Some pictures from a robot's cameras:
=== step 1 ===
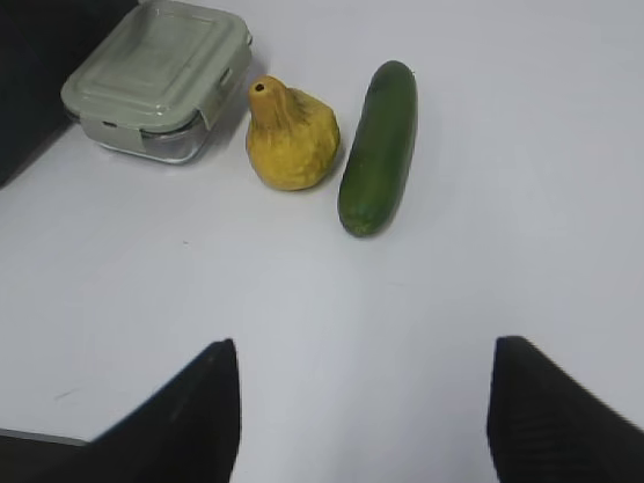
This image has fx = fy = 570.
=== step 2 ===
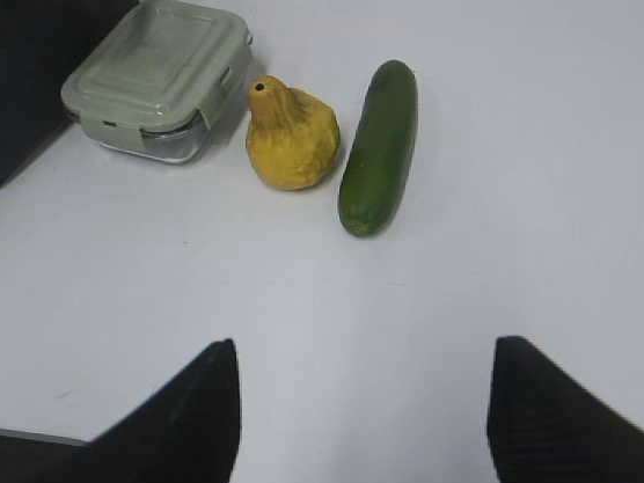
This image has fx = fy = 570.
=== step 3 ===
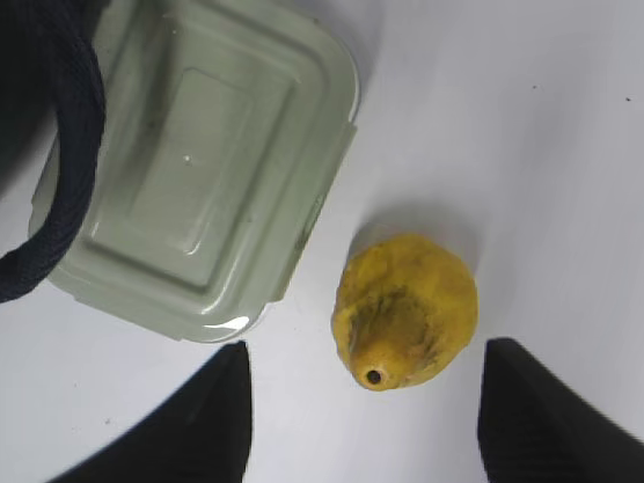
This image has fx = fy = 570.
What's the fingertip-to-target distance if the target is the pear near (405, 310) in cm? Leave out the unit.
11.2

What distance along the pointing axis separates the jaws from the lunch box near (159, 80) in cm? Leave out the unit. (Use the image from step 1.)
32.5

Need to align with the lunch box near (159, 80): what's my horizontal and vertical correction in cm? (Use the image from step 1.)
left 14.0; up 1.9

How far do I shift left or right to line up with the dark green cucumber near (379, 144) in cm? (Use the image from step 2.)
right 1.5

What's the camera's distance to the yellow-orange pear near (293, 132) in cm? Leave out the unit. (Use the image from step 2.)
38.5

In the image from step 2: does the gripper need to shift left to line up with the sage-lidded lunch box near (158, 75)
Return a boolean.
true

